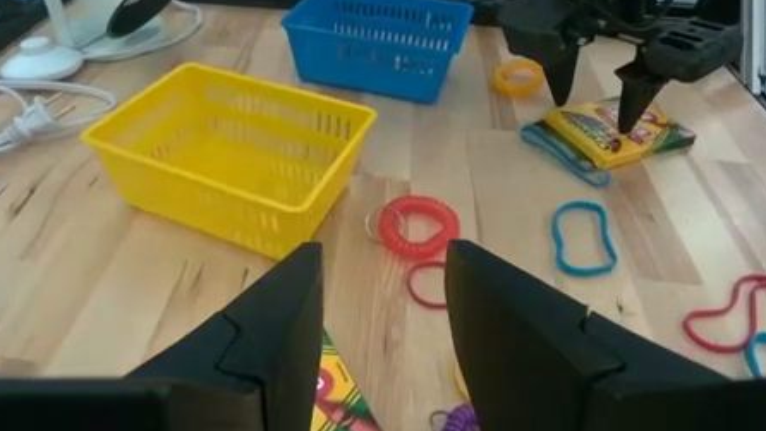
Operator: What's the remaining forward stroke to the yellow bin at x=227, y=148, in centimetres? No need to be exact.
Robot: 30 cm.
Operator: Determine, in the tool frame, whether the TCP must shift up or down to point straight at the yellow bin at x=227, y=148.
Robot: Down.
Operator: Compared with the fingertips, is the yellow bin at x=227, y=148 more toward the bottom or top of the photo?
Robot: Top.
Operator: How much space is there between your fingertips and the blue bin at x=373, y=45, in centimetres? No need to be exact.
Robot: 37 cm.
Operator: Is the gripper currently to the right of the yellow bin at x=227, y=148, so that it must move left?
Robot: Yes.
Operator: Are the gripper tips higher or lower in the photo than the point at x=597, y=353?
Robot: Higher.
